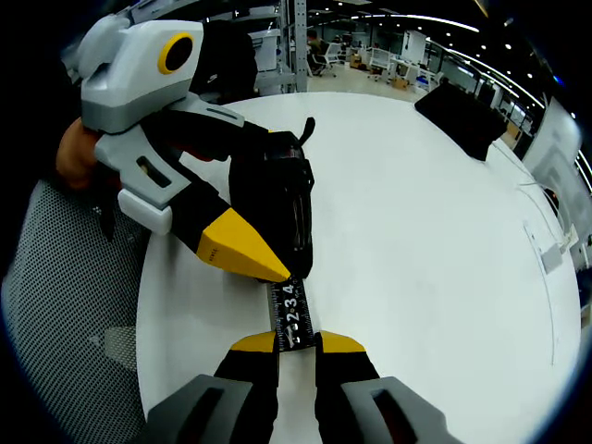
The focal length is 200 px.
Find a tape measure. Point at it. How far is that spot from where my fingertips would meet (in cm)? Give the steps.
Where the fingertips would meet: at (303, 323), depth ~ 12.5 cm
Tape measure: at (294, 332), depth ~ 10.7 cm
Ahead = object depth - fingertip depth = 10.7 - 12.5 = -1.8 cm
Right of the fingertips ~ -0.6 cm
Down from the fingertips ~ -0.3 cm
Distance = sqrt(ahead**2 + right**2 + down**2) = sqrt((-1.8)**2 + (-0.6)**2 + (-0.3)**2) = 1.9 cm
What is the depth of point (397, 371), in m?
0.104
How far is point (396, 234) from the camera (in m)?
0.167
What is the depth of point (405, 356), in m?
0.110
